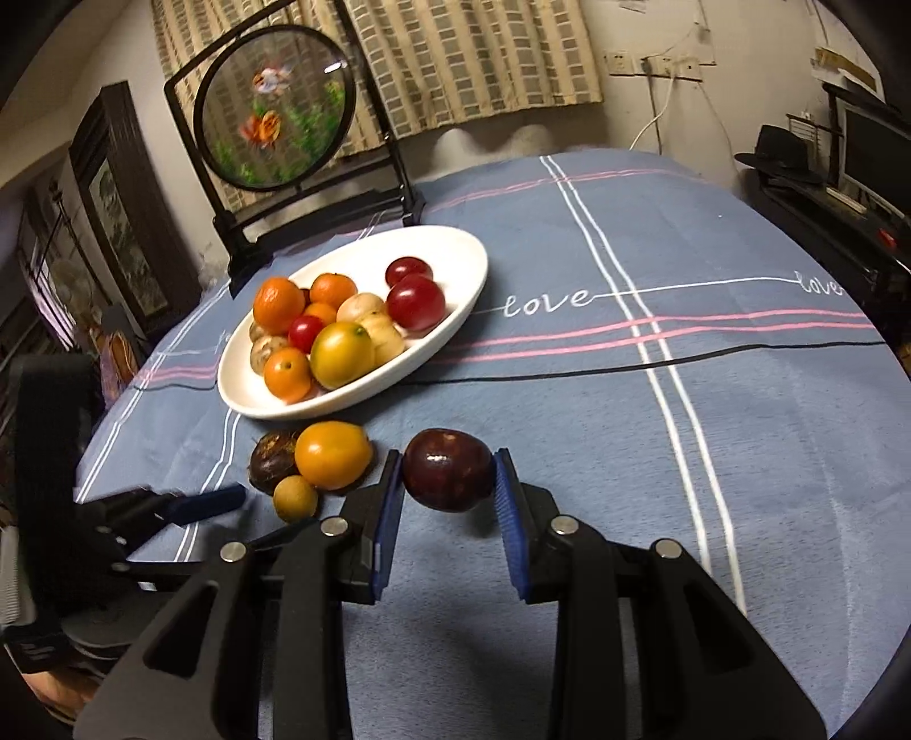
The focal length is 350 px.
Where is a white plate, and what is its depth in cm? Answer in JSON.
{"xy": [456, 258], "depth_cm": 29.4}
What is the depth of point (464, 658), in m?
0.102
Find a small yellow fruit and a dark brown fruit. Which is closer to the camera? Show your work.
Small yellow fruit: pixel (295, 499), depth ≈ 16.1 cm
Dark brown fruit: pixel (447, 466), depth ≈ 10.4 cm
Compare the depths: 10.4 < 16.1
Answer: dark brown fruit
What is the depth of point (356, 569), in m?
0.068
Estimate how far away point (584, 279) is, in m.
0.245
